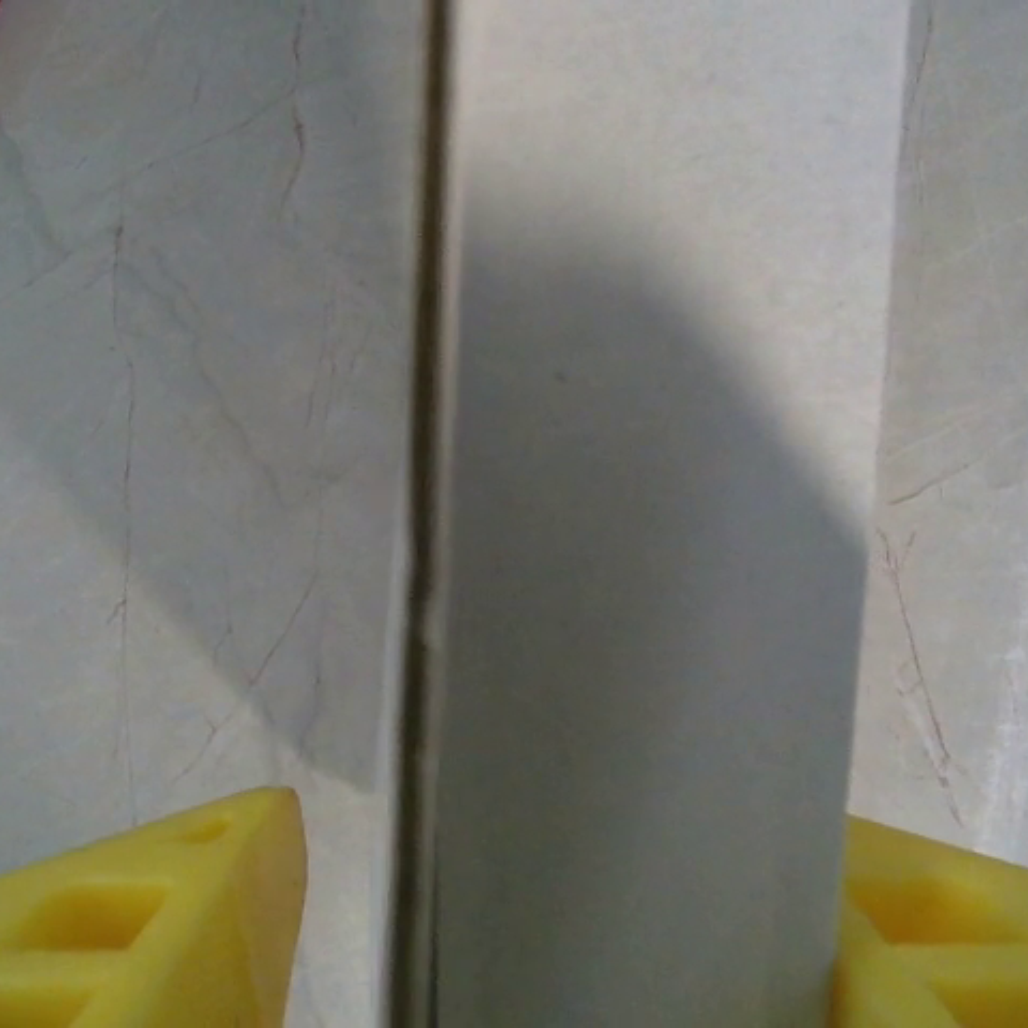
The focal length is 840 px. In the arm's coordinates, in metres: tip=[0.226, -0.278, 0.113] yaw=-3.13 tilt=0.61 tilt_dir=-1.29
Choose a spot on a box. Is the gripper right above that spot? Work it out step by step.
Box: pixel (649, 560)
Spot straight below the gripper: (502, 835)
Error right in the picture ≈ 0.017 m
Error up in the picture ≈ 0.028 m
Picture right, in the arm's axes = (cos(yaw), sin(yaw)) = (cos(-3.13), sin(-3.13)) = (-1.000, -0.012)
Picture up, in the arm's axes = (-sin(yaw), cos(yaw)) = (0.012, -1.000)
Move = error right * picture right + error up * picture up = 0.017 * (-1.000, -0.012) + 0.028 * (0.012, -1.000) = (-0.017, -0.028) m
Target = tip + move = (0.226, -0.278) + (-0.017, -0.028) = (0.209, -0.306) m
Distance to move = sqrt((-0.017)^2 + (-0.028)^2) = 0.033 m
Lined up (within 0.02 m)? 0.033 >= 0.02, so no
